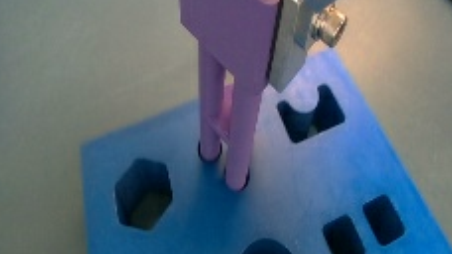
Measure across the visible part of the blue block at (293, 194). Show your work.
Actual size ≈ 23.7 cm
Opposite edges: (86, 194), (419, 194)
Size in the image = 419 - 86 = 333 px
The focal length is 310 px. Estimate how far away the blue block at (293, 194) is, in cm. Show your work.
Distance from the camera = focal length · actual size / size in the image = 310 · 23.7 / 333 = 22.1 cm
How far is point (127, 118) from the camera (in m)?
0.308
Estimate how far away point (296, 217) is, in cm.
21.2
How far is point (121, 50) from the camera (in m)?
0.349
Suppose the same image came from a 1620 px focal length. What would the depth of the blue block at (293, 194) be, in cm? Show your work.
Distance from the camera = focal length · actual size / size in the image = 1620 · 23.7 / 333 = 115.3 cm
